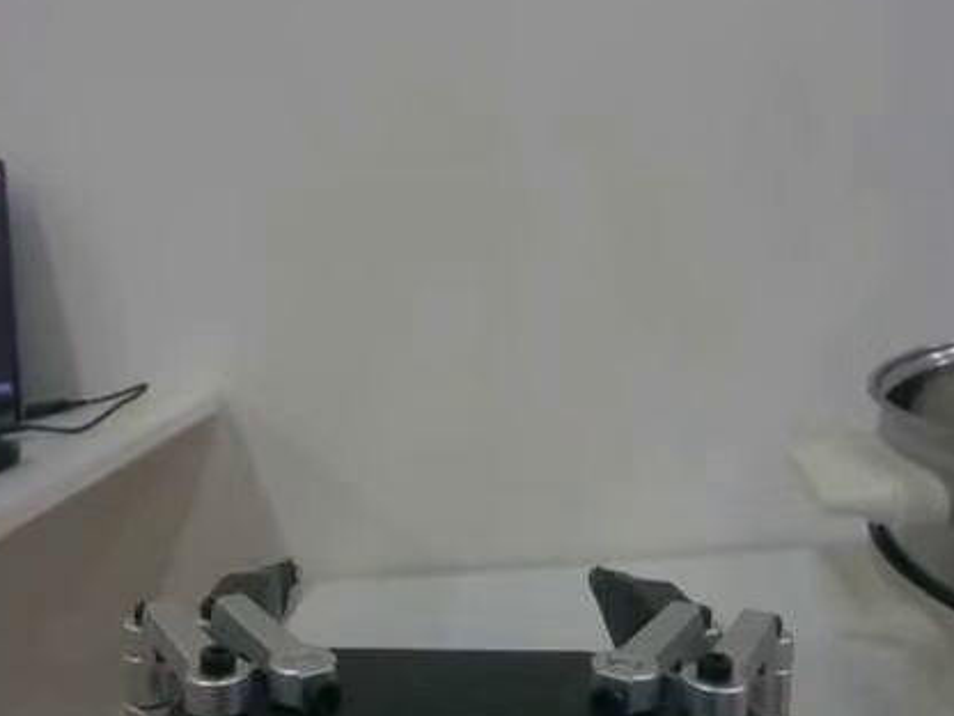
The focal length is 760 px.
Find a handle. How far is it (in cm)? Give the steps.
Location: (868, 485)
Edges: (794, 459), (948, 496)
Size in the image = √((948 - 794)² + (496 - 459)²) = 158 px
Real size ≈ 6.9 cm
Distance = focal length × real size / size in the image = 760 × 6.9 / 158 = 33.2 cm
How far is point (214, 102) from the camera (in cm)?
69.6
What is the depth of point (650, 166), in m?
0.638
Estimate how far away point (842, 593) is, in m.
0.358
